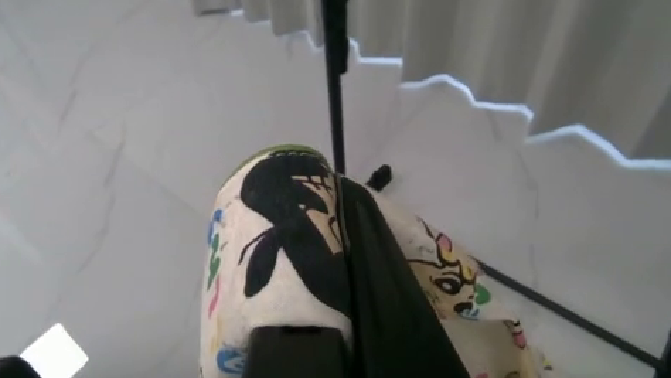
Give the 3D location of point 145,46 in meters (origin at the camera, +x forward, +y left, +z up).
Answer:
(1.741, 0.750, 0.564)

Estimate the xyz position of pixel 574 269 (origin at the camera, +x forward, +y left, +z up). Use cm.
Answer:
(107.6, -53.7, -18.4)

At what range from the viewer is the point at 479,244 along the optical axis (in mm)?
1130

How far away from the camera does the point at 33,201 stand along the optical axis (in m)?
1.249

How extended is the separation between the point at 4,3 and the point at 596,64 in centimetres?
245.2

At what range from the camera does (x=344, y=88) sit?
1518mm

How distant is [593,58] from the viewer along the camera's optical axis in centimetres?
115.8

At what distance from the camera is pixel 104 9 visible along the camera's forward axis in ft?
6.356

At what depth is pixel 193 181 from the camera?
4.235ft

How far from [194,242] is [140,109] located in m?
0.621

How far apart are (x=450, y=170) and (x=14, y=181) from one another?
1295mm

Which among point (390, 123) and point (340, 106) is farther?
point (390, 123)

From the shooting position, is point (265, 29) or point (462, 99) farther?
point (265, 29)

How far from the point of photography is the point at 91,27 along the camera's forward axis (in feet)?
6.081

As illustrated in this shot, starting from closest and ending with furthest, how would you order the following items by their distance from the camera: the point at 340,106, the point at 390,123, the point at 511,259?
1. the point at 340,106
2. the point at 511,259
3. the point at 390,123

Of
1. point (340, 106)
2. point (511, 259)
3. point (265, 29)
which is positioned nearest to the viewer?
point (340, 106)

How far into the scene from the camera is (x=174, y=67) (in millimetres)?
1645

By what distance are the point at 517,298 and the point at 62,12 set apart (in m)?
2.137

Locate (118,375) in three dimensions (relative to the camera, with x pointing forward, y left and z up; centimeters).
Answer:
(92.7, 47.0, -40.5)

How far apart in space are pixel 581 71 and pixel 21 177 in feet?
5.235

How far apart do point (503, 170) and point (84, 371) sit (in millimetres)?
1146

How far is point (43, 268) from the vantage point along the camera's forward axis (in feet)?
3.622

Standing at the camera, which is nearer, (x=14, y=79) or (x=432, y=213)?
(x=432, y=213)
